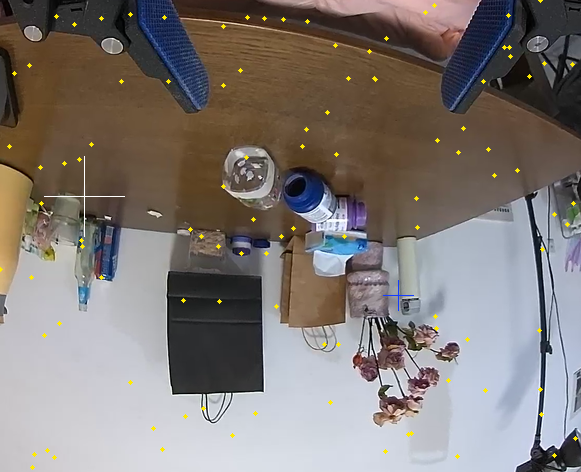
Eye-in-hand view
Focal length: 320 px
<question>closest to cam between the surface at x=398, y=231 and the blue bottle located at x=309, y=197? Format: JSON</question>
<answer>{"estimate": "blue bottle located at x=309, y=197"}</answer>
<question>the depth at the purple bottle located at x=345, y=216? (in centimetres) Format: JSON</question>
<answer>{"estimate_cm": 55.8}</answer>
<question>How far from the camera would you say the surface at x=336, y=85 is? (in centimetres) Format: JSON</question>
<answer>{"estimate_cm": 28.1}</answer>
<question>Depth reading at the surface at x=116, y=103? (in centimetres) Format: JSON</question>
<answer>{"estimate_cm": 30.0}</answer>
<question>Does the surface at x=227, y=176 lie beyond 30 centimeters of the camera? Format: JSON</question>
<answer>{"estimate": true}</answer>
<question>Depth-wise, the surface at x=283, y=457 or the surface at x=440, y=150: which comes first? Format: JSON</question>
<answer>{"estimate": "surface at x=440, y=150"}</answer>
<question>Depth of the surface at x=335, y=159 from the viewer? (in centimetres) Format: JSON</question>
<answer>{"estimate_cm": 44.0}</answer>
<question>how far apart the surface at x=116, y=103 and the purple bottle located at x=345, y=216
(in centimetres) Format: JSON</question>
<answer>{"estimate_cm": 40.8}</answer>
